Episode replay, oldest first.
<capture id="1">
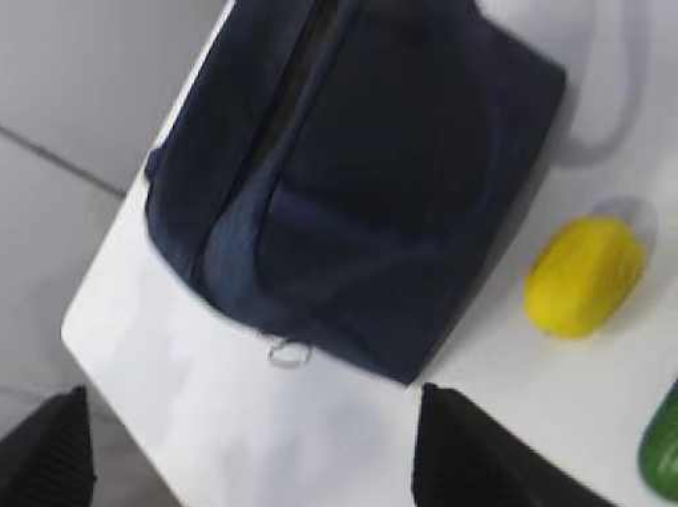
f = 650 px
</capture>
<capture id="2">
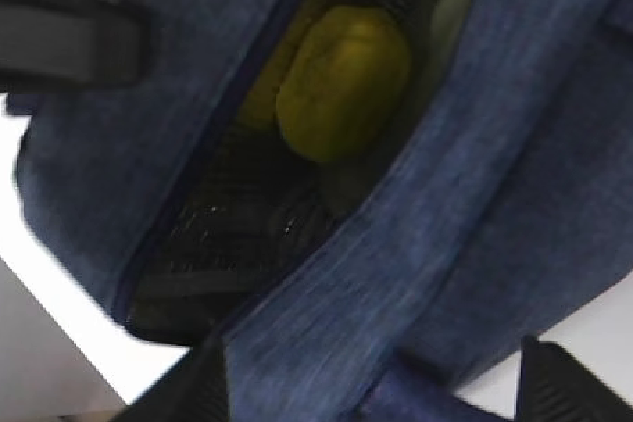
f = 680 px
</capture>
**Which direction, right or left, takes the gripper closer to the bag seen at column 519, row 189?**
Right.

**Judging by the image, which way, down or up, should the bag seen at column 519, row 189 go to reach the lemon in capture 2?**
Up.

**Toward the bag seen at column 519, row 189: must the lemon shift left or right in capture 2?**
Right.

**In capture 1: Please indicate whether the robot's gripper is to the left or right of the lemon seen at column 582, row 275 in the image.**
Left.

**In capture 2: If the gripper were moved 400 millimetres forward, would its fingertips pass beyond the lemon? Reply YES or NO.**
YES.

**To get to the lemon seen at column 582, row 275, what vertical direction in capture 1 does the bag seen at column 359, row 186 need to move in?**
Down.

